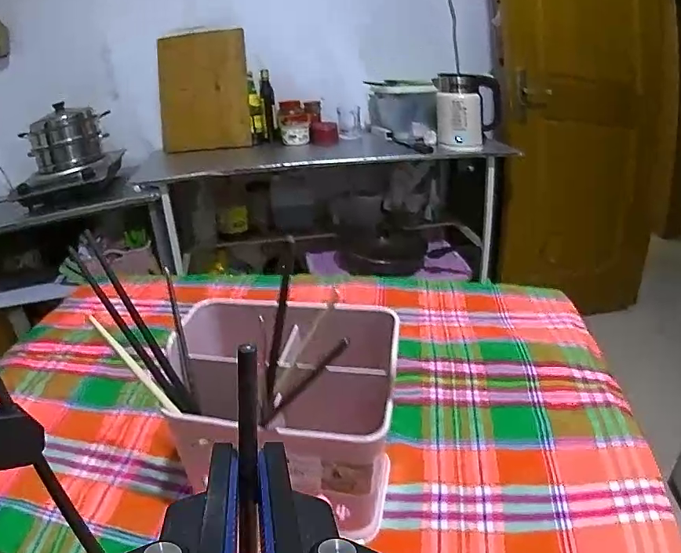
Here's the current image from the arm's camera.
In this picture, how far from the camera is the point at (252, 103), in cm?
Answer: About 164 cm.
camera-to-point at (10, 2) minus camera-to-point at (420, 481), in cm?
Answer: About 94 cm.
What's the distance to the point at (471, 214) from the camera position, in cm?
Answer: About 170 cm.
Say the depth of the point at (24, 178). In cm, please.
Answer: About 158 cm.
